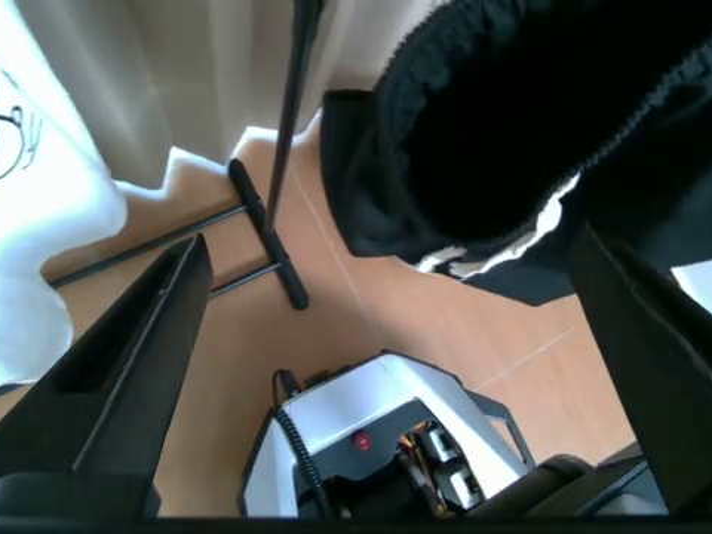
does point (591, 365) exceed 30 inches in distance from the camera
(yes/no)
yes
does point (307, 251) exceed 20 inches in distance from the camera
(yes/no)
yes
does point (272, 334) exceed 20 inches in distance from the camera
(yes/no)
yes
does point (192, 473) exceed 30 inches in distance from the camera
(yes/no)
yes
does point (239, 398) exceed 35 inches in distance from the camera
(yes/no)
yes
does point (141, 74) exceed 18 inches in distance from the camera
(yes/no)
yes
